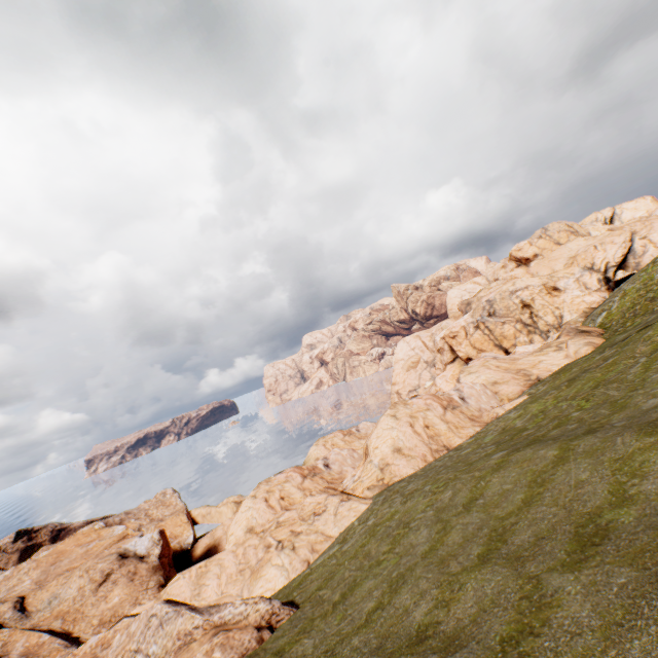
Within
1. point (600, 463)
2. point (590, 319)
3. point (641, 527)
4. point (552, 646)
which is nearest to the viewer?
point (552, 646)

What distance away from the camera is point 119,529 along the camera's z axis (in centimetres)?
4516

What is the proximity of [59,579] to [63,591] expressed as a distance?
79.7 inches

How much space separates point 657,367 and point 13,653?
49.1 m

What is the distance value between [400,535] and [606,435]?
32.9 ft

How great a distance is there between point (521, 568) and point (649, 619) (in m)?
3.83

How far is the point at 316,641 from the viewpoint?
11.7 metres

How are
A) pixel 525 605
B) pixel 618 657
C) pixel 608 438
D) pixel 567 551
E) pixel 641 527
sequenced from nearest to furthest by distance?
pixel 618 657
pixel 525 605
pixel 641 527
pixel 567 551
pixel 608 438

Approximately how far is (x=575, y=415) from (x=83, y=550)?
5648cm

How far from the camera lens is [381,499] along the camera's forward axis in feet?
77.7

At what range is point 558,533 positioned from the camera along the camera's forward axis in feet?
30.3

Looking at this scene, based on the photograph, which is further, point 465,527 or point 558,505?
point 465,527

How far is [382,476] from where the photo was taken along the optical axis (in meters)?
28.6

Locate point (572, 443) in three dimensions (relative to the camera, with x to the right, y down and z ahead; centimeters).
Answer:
(1045, 493, 1414)

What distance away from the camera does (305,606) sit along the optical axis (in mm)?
15422

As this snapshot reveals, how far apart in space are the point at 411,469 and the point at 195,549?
3295 centimetres

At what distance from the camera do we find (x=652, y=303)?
1585 inches

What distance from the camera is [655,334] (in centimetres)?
2295

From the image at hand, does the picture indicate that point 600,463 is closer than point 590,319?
Yes

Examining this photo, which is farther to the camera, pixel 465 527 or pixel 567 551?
pixel 465 527

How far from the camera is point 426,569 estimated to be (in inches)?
464

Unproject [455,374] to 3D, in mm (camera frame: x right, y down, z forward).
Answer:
(27691, 9978, 71750)

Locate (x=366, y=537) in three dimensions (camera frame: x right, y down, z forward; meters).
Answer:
(2.14, 11.86, 18.73)
